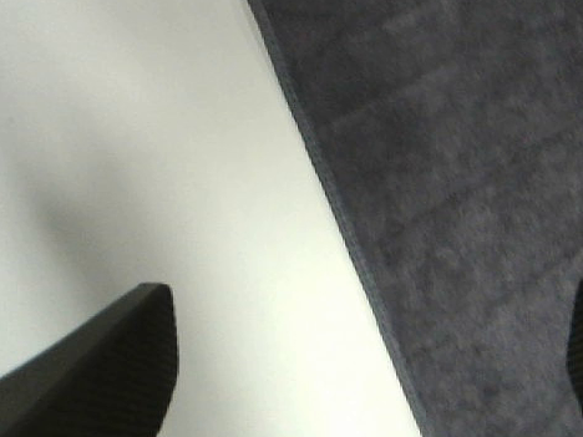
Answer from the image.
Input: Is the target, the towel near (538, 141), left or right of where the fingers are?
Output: right
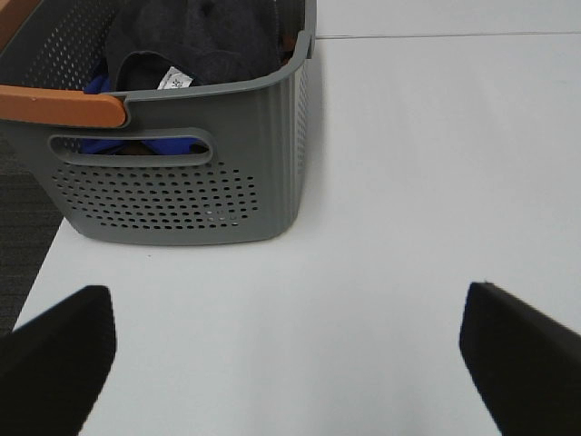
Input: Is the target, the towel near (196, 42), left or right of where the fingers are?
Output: left
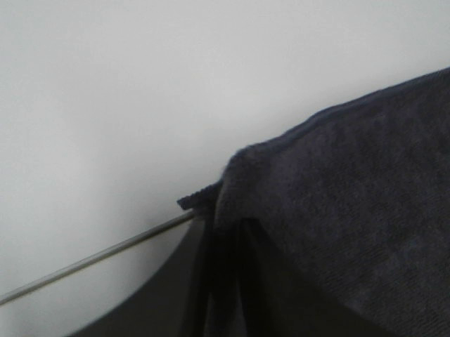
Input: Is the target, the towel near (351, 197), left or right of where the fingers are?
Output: right
